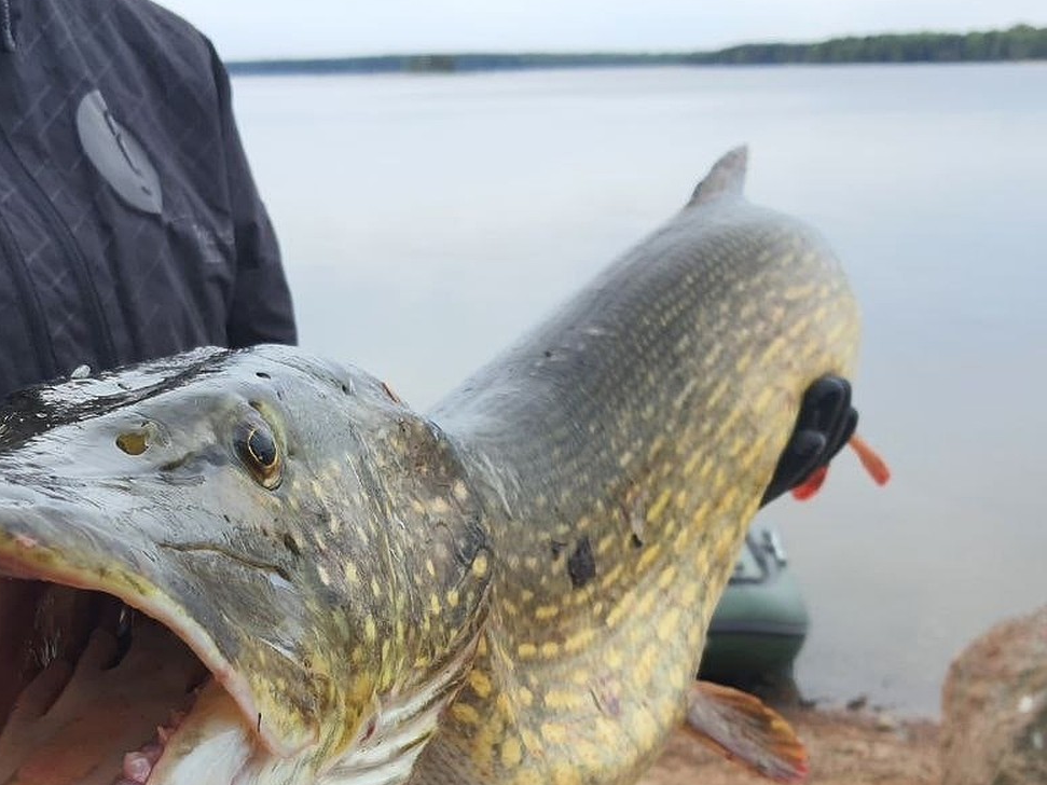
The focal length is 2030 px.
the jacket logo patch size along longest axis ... 0.09 meters
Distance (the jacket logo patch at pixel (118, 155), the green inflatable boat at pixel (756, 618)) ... 3.65 meters
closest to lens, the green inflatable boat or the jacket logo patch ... The jacket logo patch
